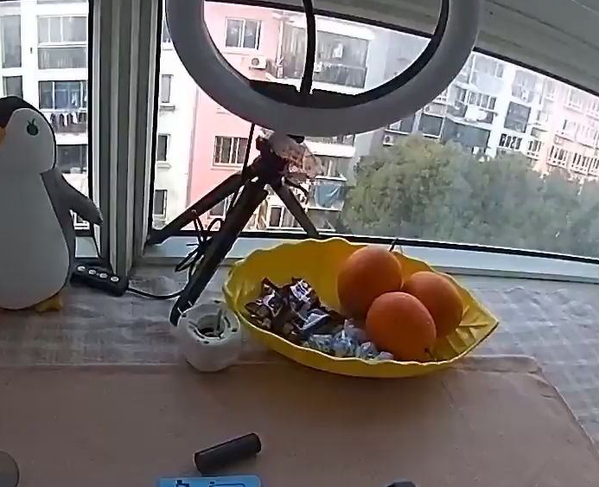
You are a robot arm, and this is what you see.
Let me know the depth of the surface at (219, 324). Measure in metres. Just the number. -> 0.475
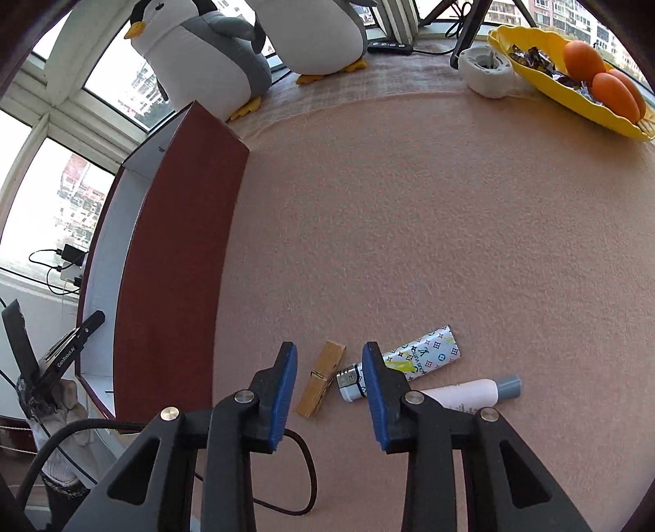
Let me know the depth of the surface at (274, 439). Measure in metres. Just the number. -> 0.065
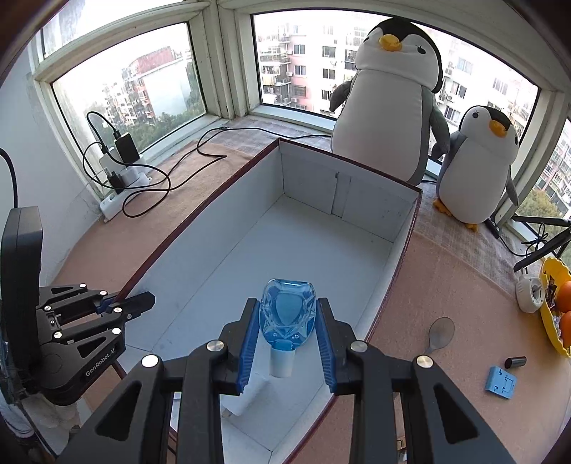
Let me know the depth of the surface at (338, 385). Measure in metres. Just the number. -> 0.063
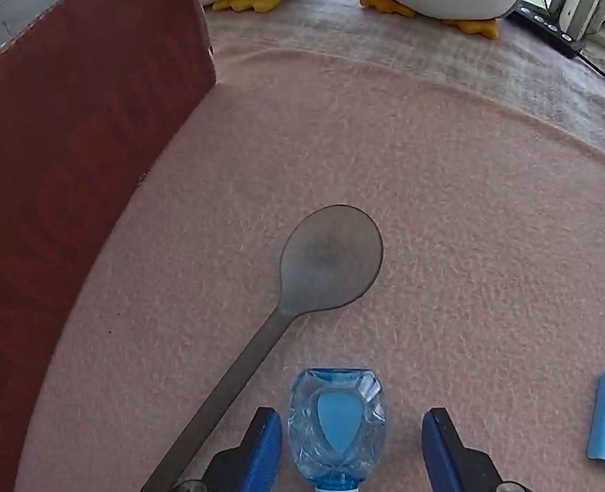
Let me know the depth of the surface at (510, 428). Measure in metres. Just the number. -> 0.111
